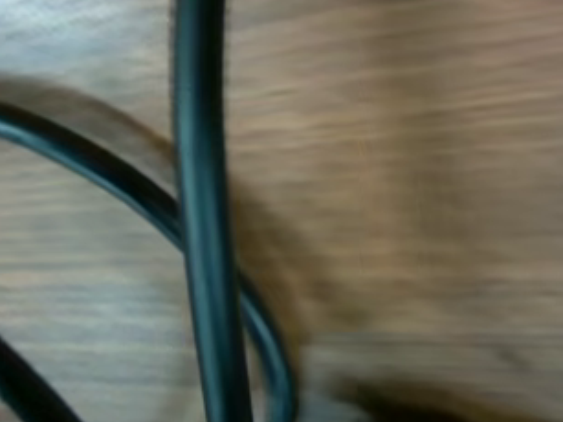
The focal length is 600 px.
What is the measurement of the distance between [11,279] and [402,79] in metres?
0.086

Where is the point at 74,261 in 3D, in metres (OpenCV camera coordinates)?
(-0.041, 0.010, 0.114)

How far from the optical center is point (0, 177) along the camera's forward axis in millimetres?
109

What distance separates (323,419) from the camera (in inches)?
4.62

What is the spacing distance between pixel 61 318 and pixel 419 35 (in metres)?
0.088

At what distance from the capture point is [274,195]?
0.325ft

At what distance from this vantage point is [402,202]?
0.312 ft

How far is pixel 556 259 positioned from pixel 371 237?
28mm

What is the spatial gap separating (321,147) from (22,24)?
5.2cm

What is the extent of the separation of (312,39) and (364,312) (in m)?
0.047

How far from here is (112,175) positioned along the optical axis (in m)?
0.099

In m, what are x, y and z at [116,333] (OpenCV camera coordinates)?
(-0.034, 0.025, 0.119)

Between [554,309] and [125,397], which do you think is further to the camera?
[125,397]

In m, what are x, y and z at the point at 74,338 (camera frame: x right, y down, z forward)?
(-0.044, 0.027, 0.123)

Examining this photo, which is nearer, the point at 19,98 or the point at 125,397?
the point at 19,98

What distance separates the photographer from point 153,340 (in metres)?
0.118

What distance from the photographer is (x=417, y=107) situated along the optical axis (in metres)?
0.089

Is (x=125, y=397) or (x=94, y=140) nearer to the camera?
(x=94, y=140)

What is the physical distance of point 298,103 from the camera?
9.2cm

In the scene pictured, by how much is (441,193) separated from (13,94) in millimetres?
73

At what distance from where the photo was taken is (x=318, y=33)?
3.44 inches
